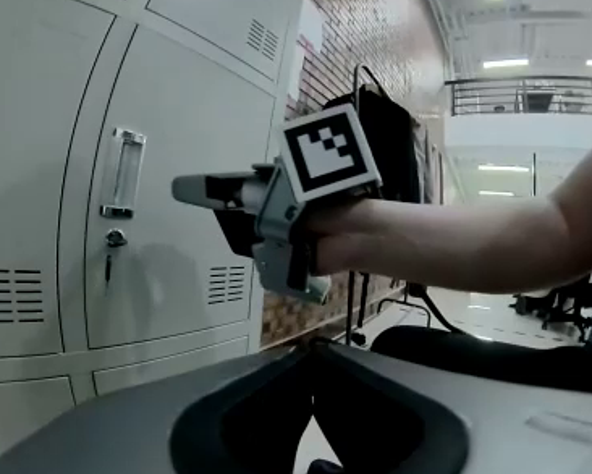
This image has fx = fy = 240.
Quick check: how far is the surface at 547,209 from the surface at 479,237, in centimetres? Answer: 6.6 centimetres
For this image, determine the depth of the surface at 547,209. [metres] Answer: 0.136 metres
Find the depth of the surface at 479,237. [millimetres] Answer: 158 millimetres
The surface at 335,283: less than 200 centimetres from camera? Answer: yes
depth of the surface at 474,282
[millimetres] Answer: 167 millimetres
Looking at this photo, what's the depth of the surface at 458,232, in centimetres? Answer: 16.4 centimetres
